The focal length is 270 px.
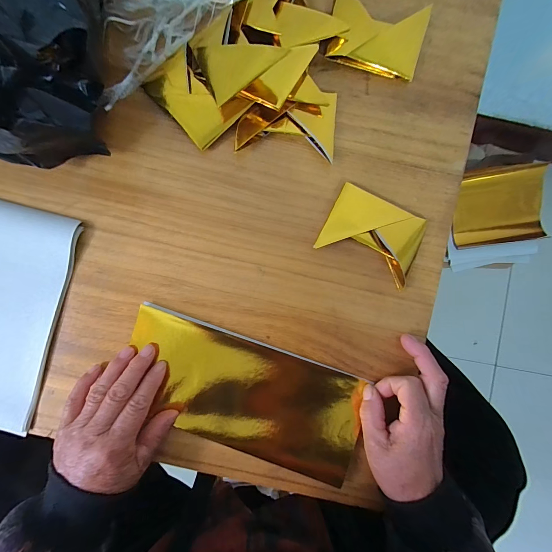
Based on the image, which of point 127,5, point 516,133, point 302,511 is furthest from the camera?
point 516,133

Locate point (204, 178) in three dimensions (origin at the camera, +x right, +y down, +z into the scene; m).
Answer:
(-0.074, -0.102, 0.283)

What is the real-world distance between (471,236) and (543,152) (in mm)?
269

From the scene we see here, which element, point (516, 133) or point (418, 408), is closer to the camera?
point (418, 408)

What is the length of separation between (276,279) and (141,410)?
17.4 centimetres

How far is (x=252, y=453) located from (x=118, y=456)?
12.2 centimetres

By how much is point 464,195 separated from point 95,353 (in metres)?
0.900

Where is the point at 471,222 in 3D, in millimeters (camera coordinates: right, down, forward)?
(511, -141, 709)

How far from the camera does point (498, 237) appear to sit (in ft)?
2.259

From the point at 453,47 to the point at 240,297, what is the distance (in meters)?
0.342

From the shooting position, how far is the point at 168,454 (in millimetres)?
275

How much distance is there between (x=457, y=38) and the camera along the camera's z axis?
282 mm

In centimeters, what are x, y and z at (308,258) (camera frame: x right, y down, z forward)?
(3.3, -1.8, 28.1)

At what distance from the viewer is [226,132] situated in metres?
0.281

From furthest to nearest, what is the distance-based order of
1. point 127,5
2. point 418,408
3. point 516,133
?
1. point 516,133
2. point 127,5
3. point 418,408

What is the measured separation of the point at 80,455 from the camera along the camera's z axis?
22.5cm

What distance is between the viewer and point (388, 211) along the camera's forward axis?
0.887ft

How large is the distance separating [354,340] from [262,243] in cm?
13.8

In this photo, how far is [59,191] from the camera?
0.914 ft

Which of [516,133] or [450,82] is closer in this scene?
[450,82]

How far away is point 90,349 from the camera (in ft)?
0.911

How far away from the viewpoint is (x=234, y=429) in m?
0.275

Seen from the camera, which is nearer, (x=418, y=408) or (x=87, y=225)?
(x=418, y=408)
